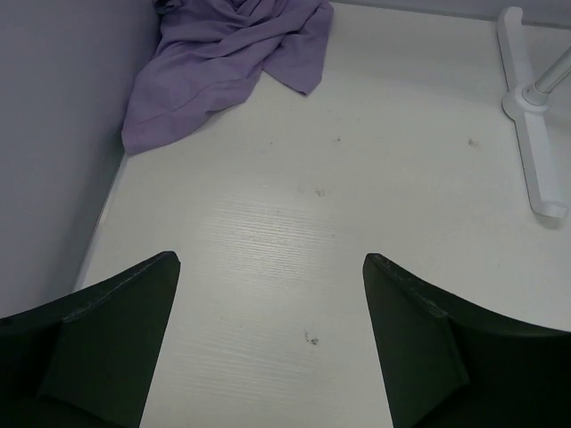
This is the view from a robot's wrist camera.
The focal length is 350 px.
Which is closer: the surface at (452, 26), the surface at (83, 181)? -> The surface at (83, 181).
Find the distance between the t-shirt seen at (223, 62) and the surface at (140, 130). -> 16.2 centimetres.
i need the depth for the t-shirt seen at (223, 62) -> 52.8 centimetres.
